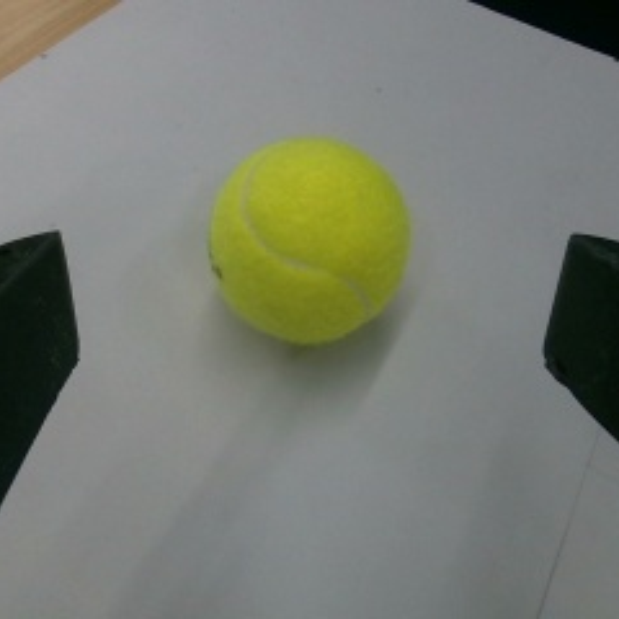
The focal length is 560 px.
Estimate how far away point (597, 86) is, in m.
0.304
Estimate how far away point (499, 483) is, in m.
0.182
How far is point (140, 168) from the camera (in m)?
0.245
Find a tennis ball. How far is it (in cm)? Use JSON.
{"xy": [308, 241], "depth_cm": 15.8}
